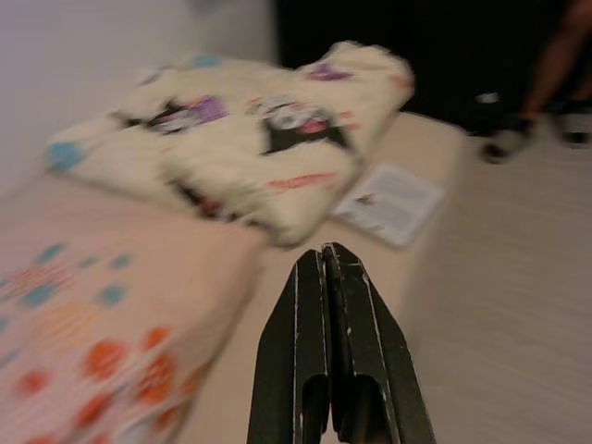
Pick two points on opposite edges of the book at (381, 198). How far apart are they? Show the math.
Real size ≈ 16.0 cm
Edge pixels: (355, 185), (424, 220)
Size in pixels = √((424 − 355)² + (220 − 185)²) = 77 px
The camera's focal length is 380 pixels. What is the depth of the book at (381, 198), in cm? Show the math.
Distance from the camera = focal length × real size / size in pixels = 380 × 16.0 / 77 = 79.0 cm
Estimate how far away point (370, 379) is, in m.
0.068
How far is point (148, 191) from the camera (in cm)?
78.2
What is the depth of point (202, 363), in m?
0.471
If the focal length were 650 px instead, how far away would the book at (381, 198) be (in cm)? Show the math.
Distance from the camera = focal length × real size / size in pixels = 650 × 16.0 / 77 = 135.1 cm
